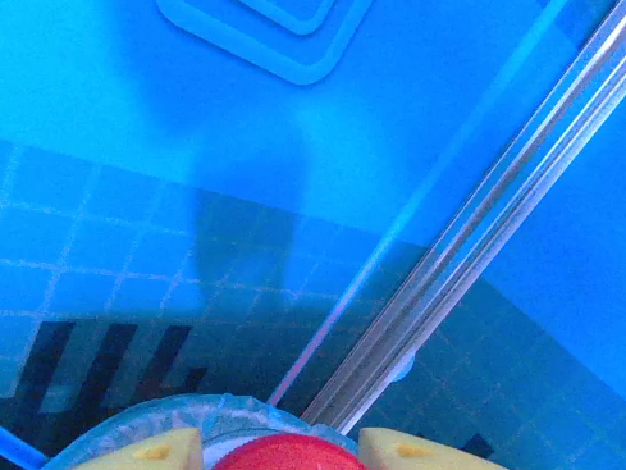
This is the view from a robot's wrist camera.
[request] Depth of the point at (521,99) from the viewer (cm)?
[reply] 40.3
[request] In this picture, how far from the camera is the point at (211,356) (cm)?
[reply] 38.9
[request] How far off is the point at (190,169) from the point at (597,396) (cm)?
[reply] 34.5
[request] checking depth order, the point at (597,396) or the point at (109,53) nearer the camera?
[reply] point at (109,53)
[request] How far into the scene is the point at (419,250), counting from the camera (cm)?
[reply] 45.8
